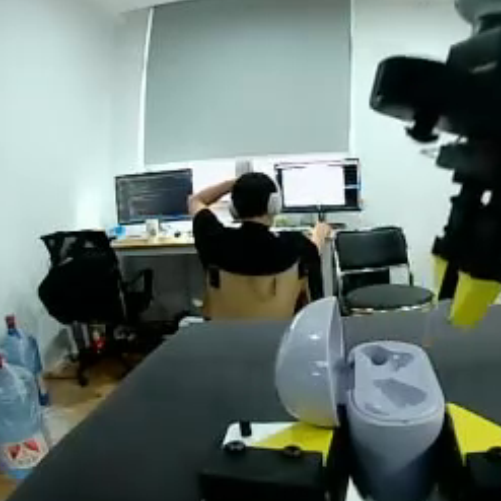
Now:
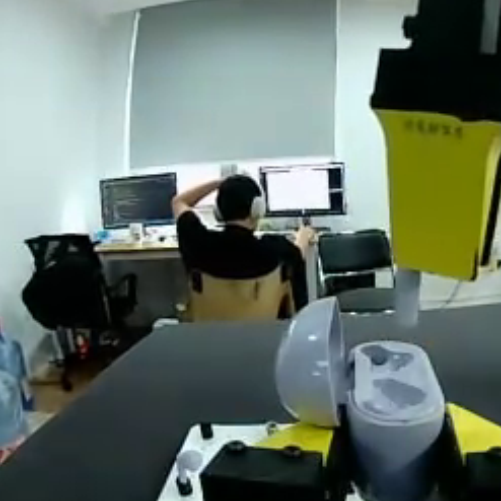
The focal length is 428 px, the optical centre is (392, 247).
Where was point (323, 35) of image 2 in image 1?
[338, 32]
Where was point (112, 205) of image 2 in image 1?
[127, 201]
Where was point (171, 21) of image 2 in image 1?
[185, 17]
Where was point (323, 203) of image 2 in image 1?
[339, 200]
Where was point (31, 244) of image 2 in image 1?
[47, 240]
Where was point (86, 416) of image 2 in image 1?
[113, 417]
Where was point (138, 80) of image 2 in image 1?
[153, 76]
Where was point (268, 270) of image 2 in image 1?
[285, 267]
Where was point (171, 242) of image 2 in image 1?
[187, 238]
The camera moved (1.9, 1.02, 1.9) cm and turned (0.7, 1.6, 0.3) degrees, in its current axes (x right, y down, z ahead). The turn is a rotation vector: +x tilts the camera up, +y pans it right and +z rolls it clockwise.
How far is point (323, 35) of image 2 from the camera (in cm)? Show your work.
In image 1: (338, 32)
Lens distortion: too large to triangulate
Estimated depth ~ 269.5 cm
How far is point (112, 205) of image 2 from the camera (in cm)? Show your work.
In image 1: (127, 201)
Lens distortion: too large to triangulate
Estimated depth ~ 234.1 cm
